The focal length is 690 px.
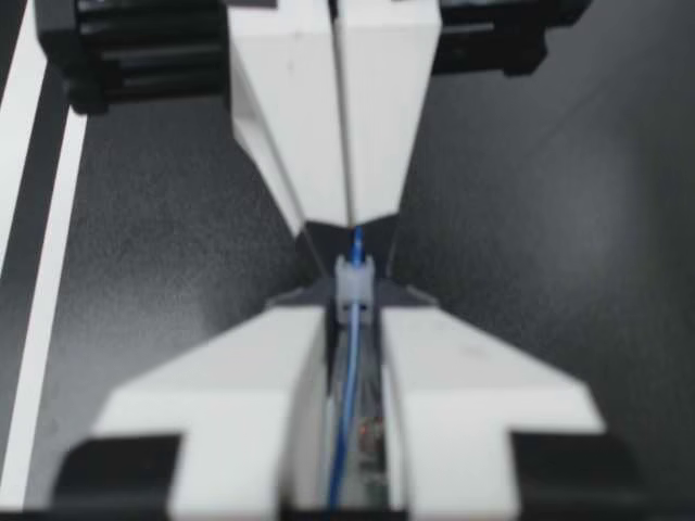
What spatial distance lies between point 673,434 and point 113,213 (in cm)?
26.3

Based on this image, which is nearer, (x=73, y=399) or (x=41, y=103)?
(x=73, y=399)

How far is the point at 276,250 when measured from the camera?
315 millimetres

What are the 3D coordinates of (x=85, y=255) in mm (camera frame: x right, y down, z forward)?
(-118, -7, 315)

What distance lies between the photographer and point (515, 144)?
0.341 meters

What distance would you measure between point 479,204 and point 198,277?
13.4 centimetres

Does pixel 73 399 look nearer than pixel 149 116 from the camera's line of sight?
Yes

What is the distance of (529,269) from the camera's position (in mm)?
311

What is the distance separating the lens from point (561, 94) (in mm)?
355

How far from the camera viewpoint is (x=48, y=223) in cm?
32.3

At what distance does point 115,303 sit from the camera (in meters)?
0.304

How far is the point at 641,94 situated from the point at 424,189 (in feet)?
0.421

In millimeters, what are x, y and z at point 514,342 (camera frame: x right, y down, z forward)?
(73, 31, 296)

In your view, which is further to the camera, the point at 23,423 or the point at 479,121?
the point at 479,121

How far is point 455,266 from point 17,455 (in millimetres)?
199

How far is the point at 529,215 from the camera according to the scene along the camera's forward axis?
0.323 m

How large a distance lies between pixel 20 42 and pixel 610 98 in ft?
1.039

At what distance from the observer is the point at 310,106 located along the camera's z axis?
129mm

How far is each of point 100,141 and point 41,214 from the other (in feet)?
0.154

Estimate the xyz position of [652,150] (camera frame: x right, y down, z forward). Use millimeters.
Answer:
(151, -59, 340)

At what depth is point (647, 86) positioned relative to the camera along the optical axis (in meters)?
0.358
